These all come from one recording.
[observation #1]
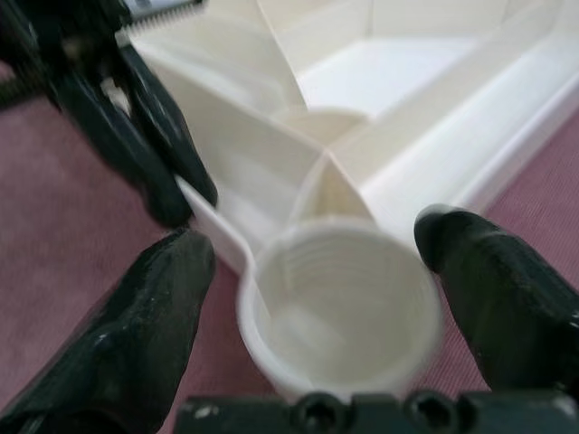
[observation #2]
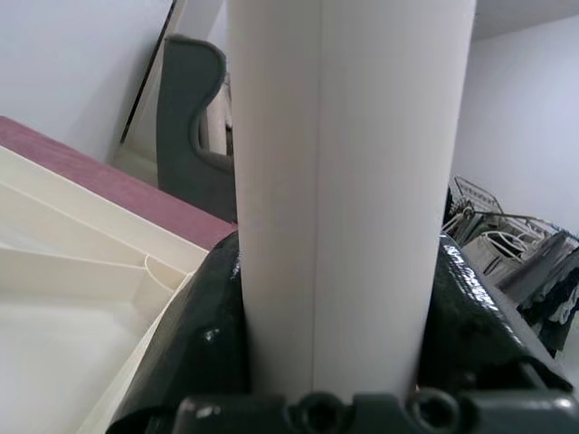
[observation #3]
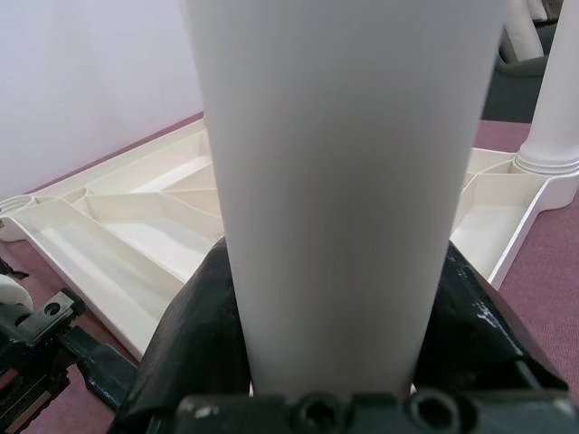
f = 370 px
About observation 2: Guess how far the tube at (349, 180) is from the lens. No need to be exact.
Looks like 6 cm.
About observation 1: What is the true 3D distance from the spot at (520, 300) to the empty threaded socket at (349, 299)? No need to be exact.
Roughly 7 cm.
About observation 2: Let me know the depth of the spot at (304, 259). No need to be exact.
Estimated at 6 cm.
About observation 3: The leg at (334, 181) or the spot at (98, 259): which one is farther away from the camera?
The spot at (98, 259) is farther.
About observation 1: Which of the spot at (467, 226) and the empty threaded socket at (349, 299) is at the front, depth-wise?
Pretty sure it's the spot at (467, 226).
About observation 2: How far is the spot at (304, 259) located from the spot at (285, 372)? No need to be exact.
Roughly 2 cm.
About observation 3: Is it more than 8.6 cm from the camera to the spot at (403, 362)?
no
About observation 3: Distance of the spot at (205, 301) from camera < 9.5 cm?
yes
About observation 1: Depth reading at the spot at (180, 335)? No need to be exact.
Looks like 7 cm.
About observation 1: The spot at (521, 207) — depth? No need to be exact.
It's 20 cm away.
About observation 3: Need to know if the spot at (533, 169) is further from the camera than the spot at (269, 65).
yes
